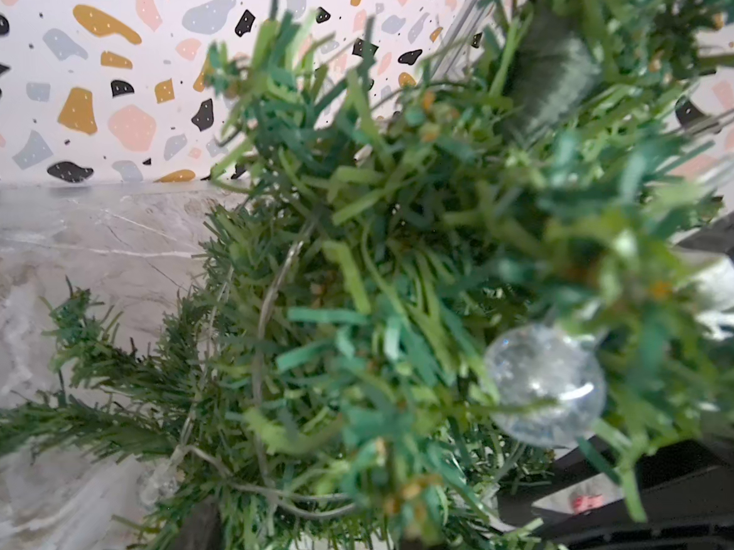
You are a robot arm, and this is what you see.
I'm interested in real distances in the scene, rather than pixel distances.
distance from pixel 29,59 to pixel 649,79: 19 inches.
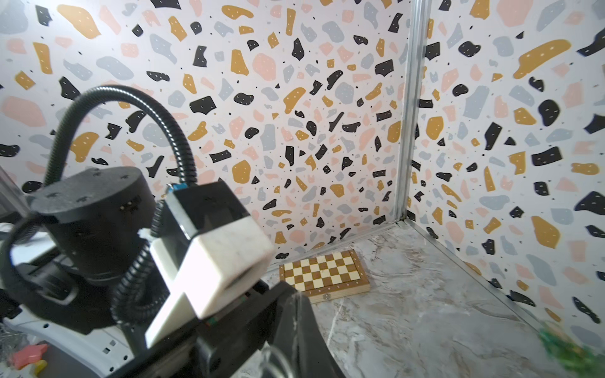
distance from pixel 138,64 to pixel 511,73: 30 inches.
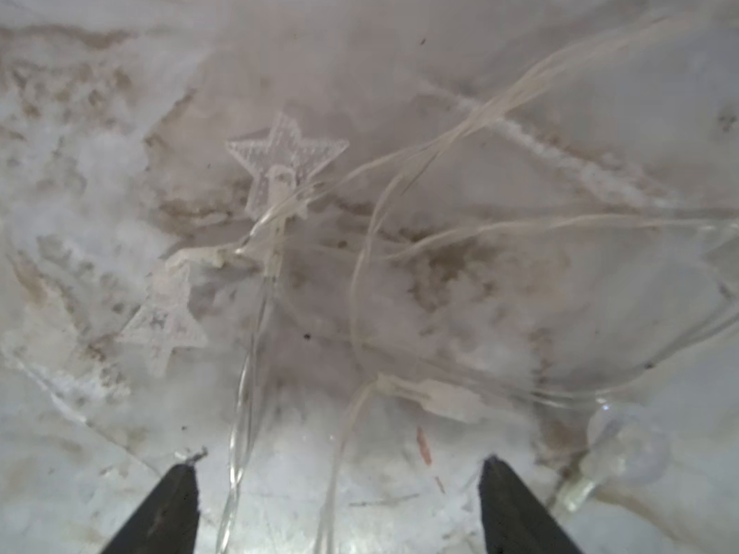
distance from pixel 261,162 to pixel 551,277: 3 inches.
